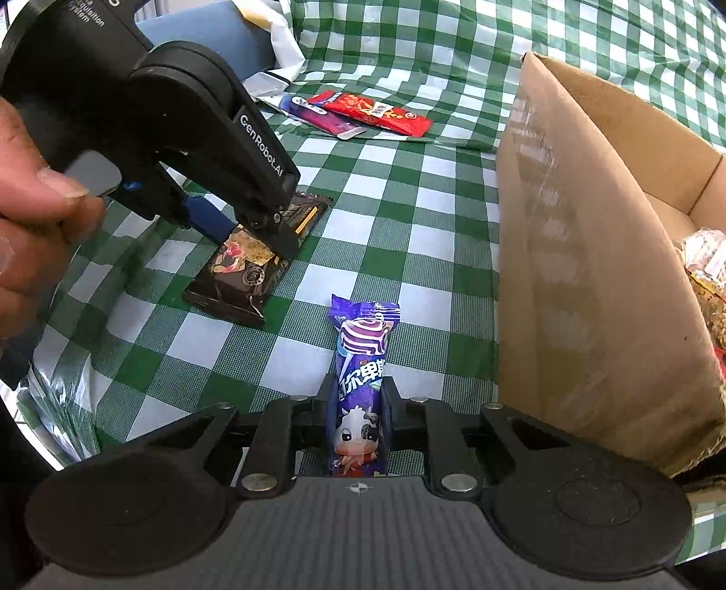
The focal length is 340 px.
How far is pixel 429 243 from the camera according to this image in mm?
236

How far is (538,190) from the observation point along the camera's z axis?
0.160 m

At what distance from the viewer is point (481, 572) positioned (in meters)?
0.034

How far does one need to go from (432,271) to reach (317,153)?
0.176m

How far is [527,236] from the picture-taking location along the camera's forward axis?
0.171 meters

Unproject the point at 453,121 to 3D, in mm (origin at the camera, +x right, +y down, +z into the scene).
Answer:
(115, -224, 360)

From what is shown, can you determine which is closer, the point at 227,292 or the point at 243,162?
the point at 243,162

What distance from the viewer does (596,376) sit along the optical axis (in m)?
0.080

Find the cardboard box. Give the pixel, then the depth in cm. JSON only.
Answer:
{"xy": [566, 272], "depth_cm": 11.3}

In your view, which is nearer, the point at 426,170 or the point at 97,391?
the point at 97,391

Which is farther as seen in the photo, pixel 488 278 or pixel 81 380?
pixel 488 278

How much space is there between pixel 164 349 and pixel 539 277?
0.205 metres

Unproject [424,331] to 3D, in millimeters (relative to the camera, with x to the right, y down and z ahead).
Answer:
(38, 16, 193)

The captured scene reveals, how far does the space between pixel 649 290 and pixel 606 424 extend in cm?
3.7

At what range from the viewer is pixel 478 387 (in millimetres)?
172

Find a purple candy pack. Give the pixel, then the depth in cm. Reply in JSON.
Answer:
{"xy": [363, 358], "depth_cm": 13.6}

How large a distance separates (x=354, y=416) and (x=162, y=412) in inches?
4.31

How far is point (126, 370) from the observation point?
0.163 meters

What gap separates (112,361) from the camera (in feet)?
0.540
